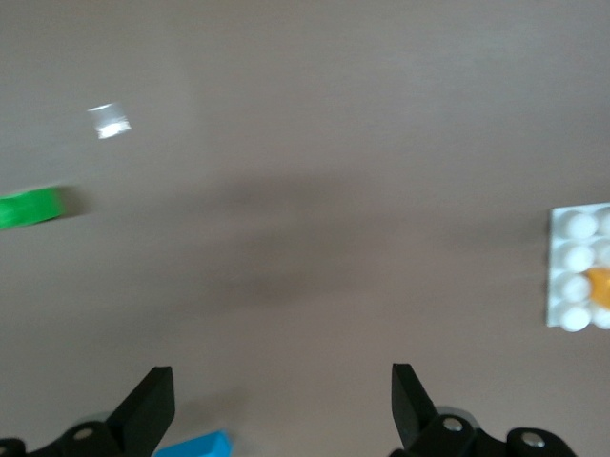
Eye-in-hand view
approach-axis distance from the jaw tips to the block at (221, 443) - 26.5 centimeters.
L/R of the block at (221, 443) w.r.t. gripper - Left.
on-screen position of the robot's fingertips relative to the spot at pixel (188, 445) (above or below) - Above.
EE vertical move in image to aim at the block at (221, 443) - Down.
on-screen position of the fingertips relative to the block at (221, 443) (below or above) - Above.
